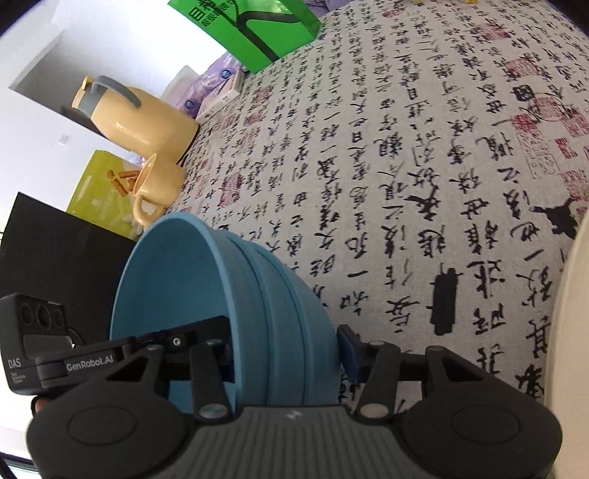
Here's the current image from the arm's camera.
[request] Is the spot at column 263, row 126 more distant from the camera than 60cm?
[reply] Nope.
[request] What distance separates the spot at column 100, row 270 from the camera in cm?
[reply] 46.1cm.
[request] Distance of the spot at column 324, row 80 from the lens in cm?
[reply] 30.8cm.
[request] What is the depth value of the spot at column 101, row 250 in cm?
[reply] 46.5cm.
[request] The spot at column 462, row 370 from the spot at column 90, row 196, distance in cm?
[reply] 69.3cm.
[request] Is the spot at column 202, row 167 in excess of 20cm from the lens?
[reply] Yep.
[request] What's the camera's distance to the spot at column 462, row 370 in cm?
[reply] 7.2cm.
